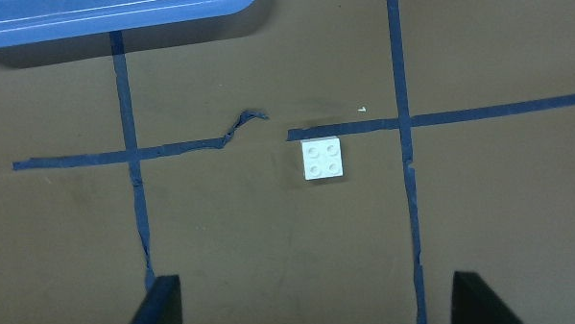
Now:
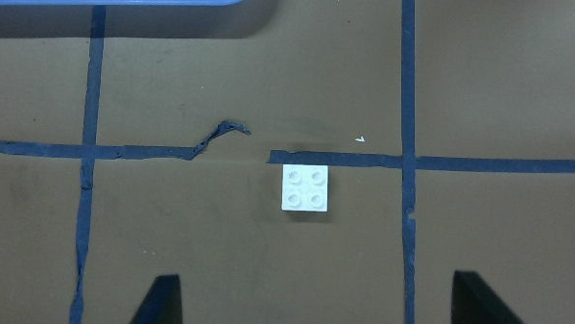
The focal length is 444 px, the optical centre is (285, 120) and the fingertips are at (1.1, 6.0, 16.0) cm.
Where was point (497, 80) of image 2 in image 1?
[474, 40]
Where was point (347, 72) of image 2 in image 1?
[343, 52]
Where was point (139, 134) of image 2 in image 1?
[173, 133]
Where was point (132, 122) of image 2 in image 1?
[165, 124]
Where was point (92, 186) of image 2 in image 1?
[142, 183]
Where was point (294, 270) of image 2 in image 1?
[321, 223]
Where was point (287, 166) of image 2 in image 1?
[305, 143]
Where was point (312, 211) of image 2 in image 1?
[331, 176]
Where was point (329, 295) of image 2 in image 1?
[352, 238]
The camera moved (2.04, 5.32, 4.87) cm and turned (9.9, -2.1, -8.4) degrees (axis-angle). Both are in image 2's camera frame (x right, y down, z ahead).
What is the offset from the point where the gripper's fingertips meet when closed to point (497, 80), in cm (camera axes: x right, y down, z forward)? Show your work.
Match in image 1: (474, 40)
Lens distortion: small
Without the rotation = (474, 40) rotated by (-9.9, 2.1, 8.4) degrees = (496, 146)
Shift in y = 146 - 80 = 66 px
Pixels from centre = 146 - 120 = 26 px
Depth = (focal length * move down - pixels from centre * move ahead) / shift = (444 * 5.32 - 26 * 4.87) / 66 = (2362.08 - 126.62) / 66 = 2235.46 / 66 = 33.9 cm
Right of the camera = (x - centre x) * depth / focal length = (497 - 285) * 33.9 / 444 = 16.2 cm
Down from the camera = (y - centre y) * depth / focal length = (80 - 120) * 33.9 / 444 = -3.1 cm
Offset = (right, down, depth) - fingertips = (16.2, -3.1, 33.9) - (1.1, 6.0, 16.0) = (15.1, -9.1, 17.9) cm
Between the fingers? no
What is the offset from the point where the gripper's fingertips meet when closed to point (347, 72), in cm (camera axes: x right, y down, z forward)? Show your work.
Match in image 1: (343, 52)
Lens distortion: small
Without the rotation = (343, 52) rotated by (-9.9, 2.1, 8.4) degrees = (363, 139)
Shift in y = 139 - 72 = 67 px
Pixels from centre = 139 - 120 = 19 px
Depth = (focal length * move down - pixels from centre * move ahead) / shift = (444 * 5.32 - 19 * 4.87) / 67 = (2362.08 - 92.53) / 67 = 2269.55 / 67 = 33.9 cm
Right of the camera = (x - centre x) * depth / focal length = (347 - 285) * 33.9 / 444 = 4.7 cm
Down from the camera = (y - centre y) * depth / focal length = (72 - 120) * 33.9 / 444 = -3.7 cm
Offset = (right, down, depth) - fingertips = (4.7, -3.7, 33.9) - (1.1, 6.0, 16.0) = (3.6, -9.7, 17.9) cm
Between the fingers? no
